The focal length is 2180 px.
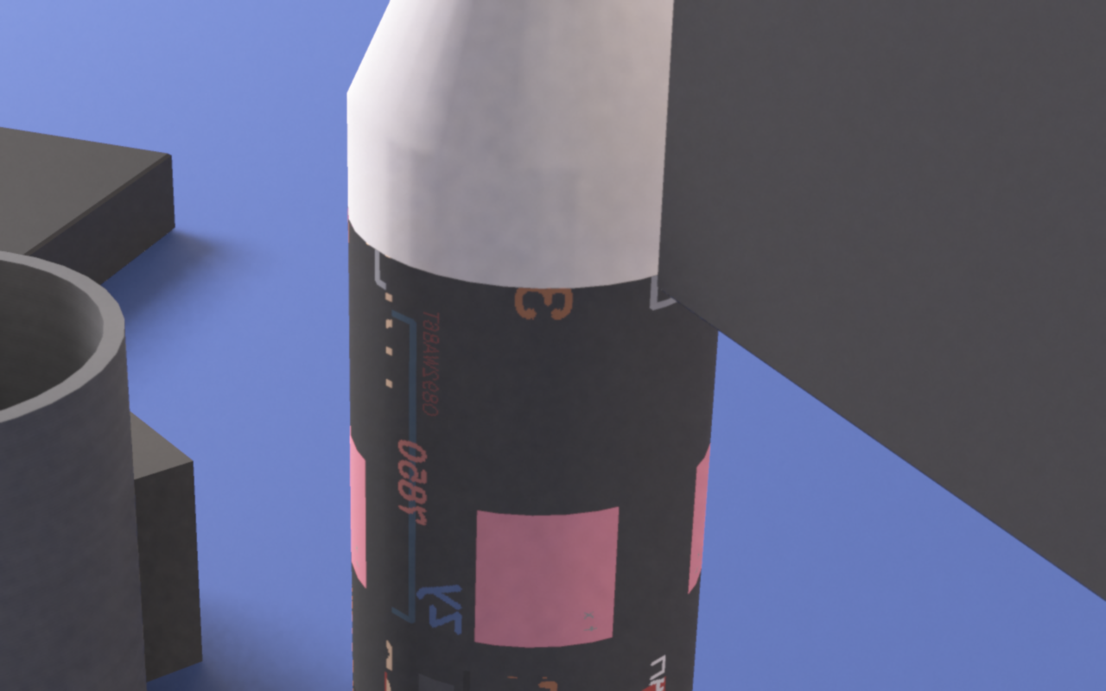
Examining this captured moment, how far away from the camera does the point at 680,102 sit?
289mm

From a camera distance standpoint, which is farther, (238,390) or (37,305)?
(238,390)

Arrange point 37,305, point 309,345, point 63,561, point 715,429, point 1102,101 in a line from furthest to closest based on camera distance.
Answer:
point 309,345 > point 715,429 > point 37,305 > point 63,561 > point 1102,101

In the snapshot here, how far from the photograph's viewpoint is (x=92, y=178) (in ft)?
1.914

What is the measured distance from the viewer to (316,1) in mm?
811

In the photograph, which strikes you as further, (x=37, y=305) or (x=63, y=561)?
(x=37, y=305)

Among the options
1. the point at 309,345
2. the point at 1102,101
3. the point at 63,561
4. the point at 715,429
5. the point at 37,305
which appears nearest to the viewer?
the point at 1102,101

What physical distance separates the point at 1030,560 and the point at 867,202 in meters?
0.228

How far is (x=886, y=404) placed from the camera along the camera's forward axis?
0.261 meters

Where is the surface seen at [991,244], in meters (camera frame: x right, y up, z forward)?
(0.048, 0.011, 0.238)

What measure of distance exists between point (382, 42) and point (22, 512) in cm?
8.6

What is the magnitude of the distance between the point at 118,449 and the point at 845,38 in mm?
125

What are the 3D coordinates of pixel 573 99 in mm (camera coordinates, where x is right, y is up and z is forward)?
(3, 35, 307)

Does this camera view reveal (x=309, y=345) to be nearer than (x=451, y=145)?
No

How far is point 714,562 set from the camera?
46.1 centimetres

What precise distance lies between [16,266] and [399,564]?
0.248 feet

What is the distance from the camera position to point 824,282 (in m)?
0.268

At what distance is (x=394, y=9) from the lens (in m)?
0.322

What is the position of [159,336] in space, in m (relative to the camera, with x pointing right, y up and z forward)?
(-0.100, 0.002, 0.551)

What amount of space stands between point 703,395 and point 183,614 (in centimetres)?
12.6

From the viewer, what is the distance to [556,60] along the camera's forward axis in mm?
307

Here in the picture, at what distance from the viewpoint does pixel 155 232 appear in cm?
60.1

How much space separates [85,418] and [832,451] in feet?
0.797
